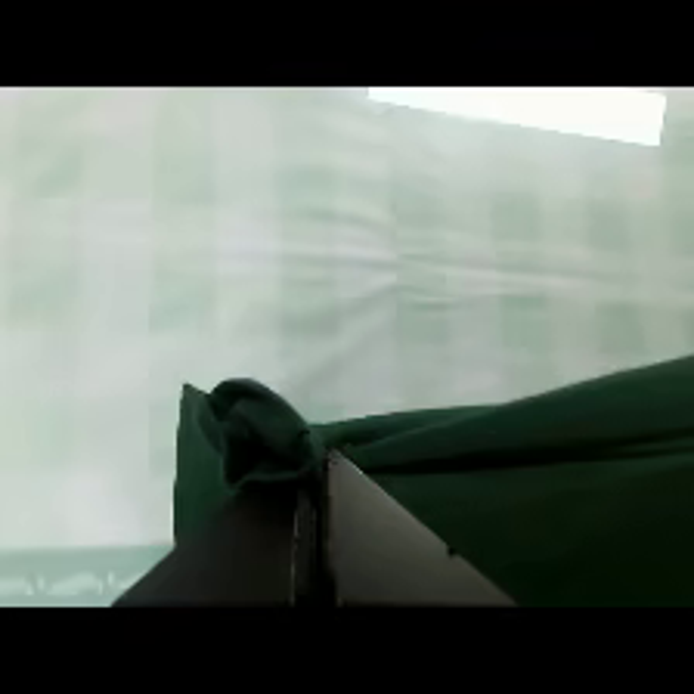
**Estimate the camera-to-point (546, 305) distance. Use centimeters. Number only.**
52.2

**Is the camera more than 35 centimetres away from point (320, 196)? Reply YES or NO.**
YES

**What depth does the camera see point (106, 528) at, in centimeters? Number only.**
40.2

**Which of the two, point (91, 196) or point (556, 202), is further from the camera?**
point (556, 202)

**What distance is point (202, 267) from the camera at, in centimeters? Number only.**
45.2

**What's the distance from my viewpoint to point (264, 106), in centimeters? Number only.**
48.9

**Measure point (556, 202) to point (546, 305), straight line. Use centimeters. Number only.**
8.1

